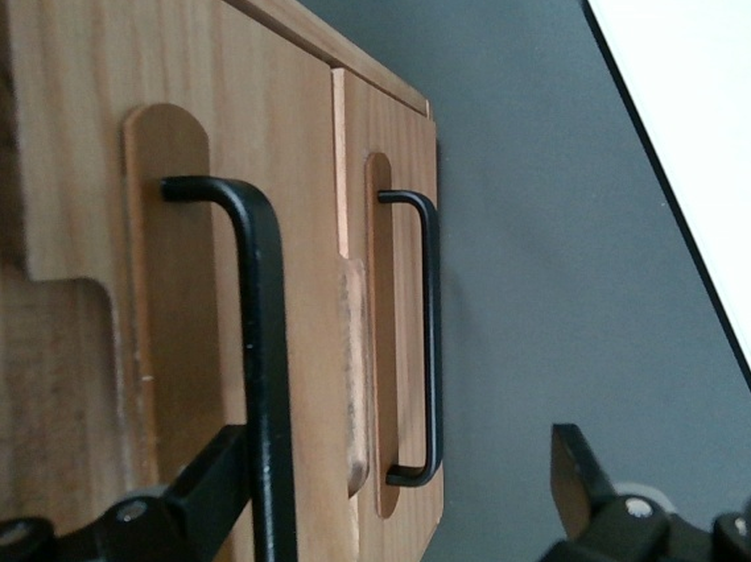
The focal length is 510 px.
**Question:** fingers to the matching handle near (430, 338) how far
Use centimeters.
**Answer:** 12.4 cm

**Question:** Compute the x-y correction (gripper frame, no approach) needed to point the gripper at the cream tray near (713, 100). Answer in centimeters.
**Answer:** right by 20.2 cm, up by 13.6 cm

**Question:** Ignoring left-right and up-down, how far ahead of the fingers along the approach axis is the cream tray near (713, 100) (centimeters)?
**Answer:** 20.8 cm

